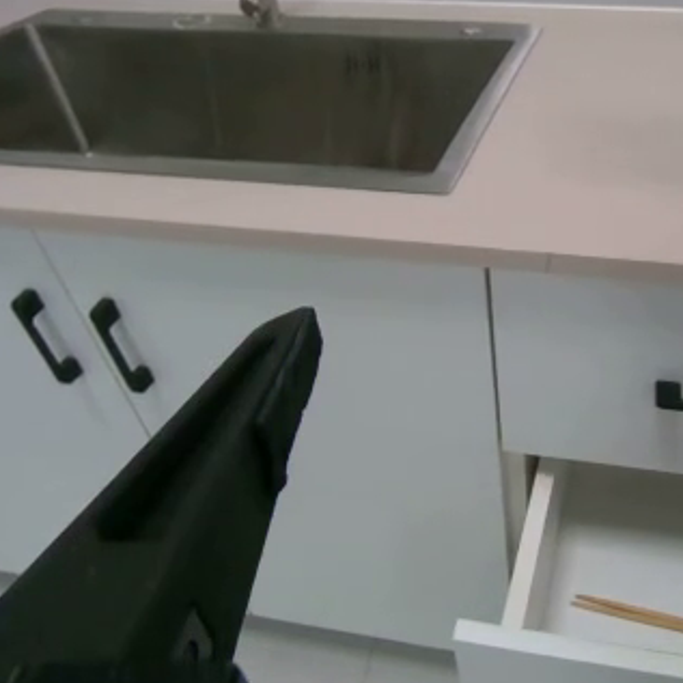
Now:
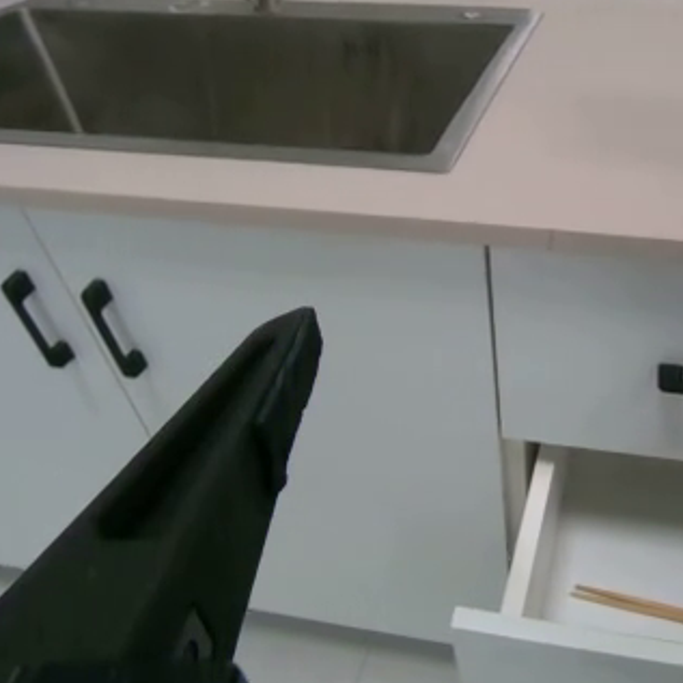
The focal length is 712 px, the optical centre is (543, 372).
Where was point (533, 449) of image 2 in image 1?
[532, 462]
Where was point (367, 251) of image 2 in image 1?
[370, 272]
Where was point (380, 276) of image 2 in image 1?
[383, 296]
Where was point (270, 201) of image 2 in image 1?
[275, 224]
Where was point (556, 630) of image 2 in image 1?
[557, 641]
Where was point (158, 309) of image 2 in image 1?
[165, 326]
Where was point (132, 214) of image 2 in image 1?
[140, 236]
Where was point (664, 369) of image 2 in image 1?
[661, 386]
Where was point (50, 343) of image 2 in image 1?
[59, 359]
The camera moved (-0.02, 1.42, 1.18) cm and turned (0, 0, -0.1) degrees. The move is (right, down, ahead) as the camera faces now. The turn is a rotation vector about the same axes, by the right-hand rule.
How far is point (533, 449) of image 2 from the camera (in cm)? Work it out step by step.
In image 1: (532, 462)
Lens distortion: small
Without the rotation = (532, 462) rotated by (0, 0, 0.1) degrees = (532, 462)
Shift in y = 462 - 449 = 13 px
Pixels from centre = 462 - 372 = 90 px
Depth = (focal length · move down - pixels from centre · move ahead) / shift = (712 · 1.42 - 90 · 1.18) / 13 = (1011.04 - 106.2) / 13 = 904.84 / 13 = 69.6 cm
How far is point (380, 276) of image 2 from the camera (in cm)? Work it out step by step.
In image 1: (383, 296)
Lens distortion: small
Without the rotation = (383, 296) rotated by (0, 0, 0.1) degrees = (383, 296)
Shift in y = 296 - 276 = 20 px
Pixels from centre = 296 - 372 = -76 px
Depth = (focal length · move down - pixels from centre · move ahead) / shift = (712 · 1.42 - (-76) · 1.18) / 20 = (1011.04 - (-89.68)) / 20 = 1100.72 / 20 = 55.0 cm
